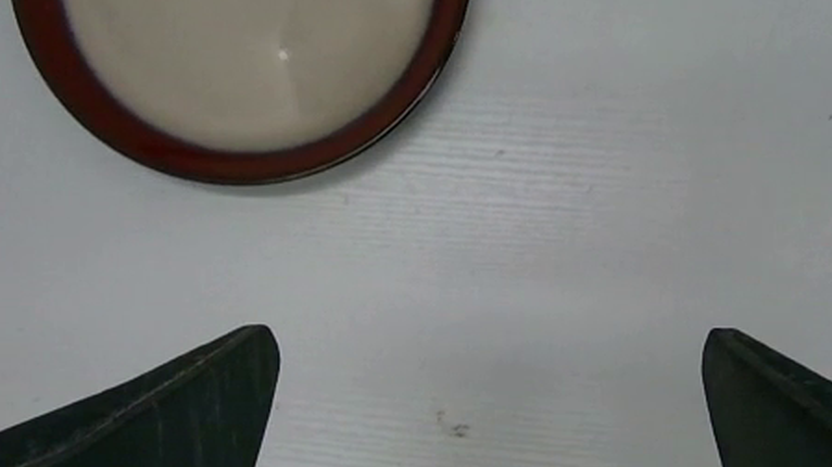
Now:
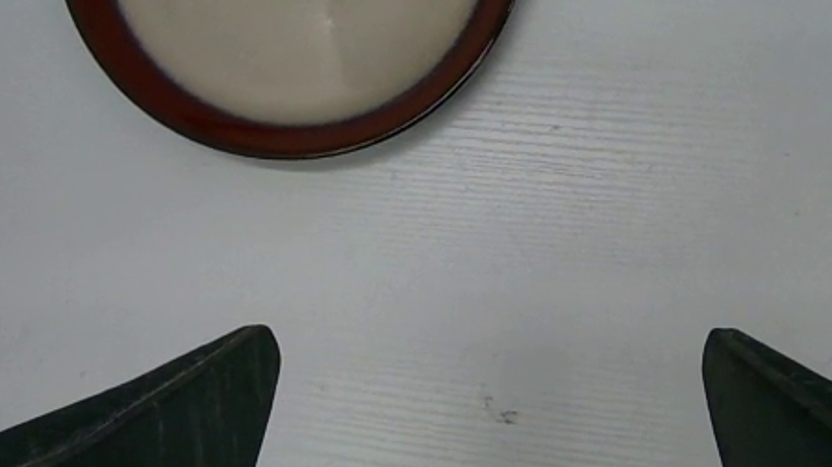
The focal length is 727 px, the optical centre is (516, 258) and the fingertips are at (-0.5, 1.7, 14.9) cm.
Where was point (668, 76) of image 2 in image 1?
[606, 103]
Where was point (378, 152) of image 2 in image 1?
[331, 177]
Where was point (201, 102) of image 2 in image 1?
[157, 132]
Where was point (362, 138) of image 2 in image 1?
[315, 163]
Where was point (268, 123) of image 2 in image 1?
[224, 150]
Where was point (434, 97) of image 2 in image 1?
[385, 123]
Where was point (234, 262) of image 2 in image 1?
[189, 287]
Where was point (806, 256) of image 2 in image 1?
[740, 270]
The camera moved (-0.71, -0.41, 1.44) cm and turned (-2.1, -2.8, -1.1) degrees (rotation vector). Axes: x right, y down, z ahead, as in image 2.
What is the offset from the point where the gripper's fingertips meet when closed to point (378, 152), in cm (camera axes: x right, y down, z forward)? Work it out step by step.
Same point in image 1: (331, 177)
Lens distortion: small
Corrected for the turn = (331, 177) rotated by (2.1, 2.8, 1.1) degrees = (369, 148)
Shift in x = 369 − 378 = -9 px, too small to triangulate
Depth by eye ≈ 32.2 cm
Right of the camera = (x − centre x) × depth / focal length = (378 − 516) × 32.2 / 727 = -6.1 cm
Down from the camera = (y − centre y) × depth / focal length = (152 − 258) × 32.2 / 727 = -4.7 cm
From the fingertips = (right, down, depth) − fingertips = (-6.1, -4.7, 32.2) − (-0.5, 1.7, 14.9) = (-5.6, -6.4, 17.3) cm
Would closing now pinch that exact spot? no
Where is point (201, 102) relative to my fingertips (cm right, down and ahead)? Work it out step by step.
Same point in image 1: (157, 132)
Lens distortion: small
Corrected for the turn = (157, 132) rotated by (2.1, 2.8, 1.1) degrees = (200, 101)
Shift in x = 200 − 201 = -1 px, too small to triangulate
Depth by eye ≈ 31.3 cm
Right of the camera ≈ -13.7 cm
Down from the camera ≈ -6.8 cm
From the fingertips = (right, down, depth) − fingertips = (-13.7, -6.8, 31.3) − (-0.5, 1.7, 14.9) = (-13.2, -8.5, 16.4) cm
Would closing now pinch that exact spot? no
